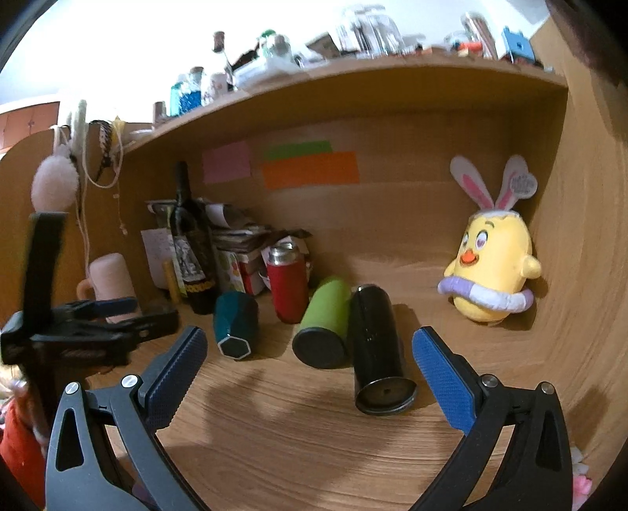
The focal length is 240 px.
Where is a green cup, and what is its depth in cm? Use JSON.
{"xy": [319, 343], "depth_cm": 27.5}
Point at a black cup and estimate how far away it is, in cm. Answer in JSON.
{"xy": [382, 387], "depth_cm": 19.9}
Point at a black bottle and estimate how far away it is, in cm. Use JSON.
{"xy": [188, 226], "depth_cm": 39.0}
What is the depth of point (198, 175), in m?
0.57
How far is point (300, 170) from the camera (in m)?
0.47
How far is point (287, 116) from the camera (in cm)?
35.9
